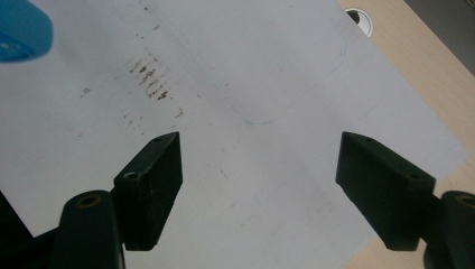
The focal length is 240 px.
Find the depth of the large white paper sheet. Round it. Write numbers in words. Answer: Thirty-two centimetres
